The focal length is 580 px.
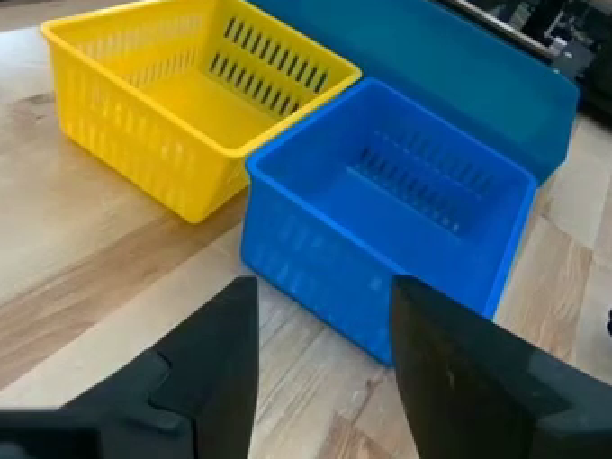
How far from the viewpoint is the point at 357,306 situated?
244 mm

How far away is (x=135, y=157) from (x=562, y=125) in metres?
0.310

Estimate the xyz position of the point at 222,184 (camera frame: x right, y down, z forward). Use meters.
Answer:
(-0.037, -0.020, 0.254)

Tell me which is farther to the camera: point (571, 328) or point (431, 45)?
point (431, 45)

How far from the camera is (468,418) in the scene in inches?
2.97

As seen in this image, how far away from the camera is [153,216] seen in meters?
0.273

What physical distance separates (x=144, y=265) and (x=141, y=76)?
0.131 m

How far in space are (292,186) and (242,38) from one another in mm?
125

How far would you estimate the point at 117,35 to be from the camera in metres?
0.294

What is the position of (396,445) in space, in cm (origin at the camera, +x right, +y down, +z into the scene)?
(3.5, 8.4, 23.4)

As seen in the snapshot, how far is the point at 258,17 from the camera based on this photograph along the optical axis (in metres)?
0.357

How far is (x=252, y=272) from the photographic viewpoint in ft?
0.893

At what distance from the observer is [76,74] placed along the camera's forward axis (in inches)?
9.86

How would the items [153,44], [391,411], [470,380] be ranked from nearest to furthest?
[470,380], [391,411], [153,44]

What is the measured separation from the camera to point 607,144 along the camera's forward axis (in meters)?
0.611

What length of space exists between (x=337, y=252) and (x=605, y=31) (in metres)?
0.574

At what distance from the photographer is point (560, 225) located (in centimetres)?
43.2

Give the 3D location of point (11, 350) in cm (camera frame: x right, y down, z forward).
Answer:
(-10.2, 4.2, 19.8)

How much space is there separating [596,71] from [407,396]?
0.661 meters

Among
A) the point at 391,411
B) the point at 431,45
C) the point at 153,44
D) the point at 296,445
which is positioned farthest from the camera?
the point at 431,45

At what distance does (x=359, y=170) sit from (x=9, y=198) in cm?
20.3

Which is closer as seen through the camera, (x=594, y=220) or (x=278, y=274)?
(x=278, y=274)

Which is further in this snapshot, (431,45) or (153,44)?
(431,45)
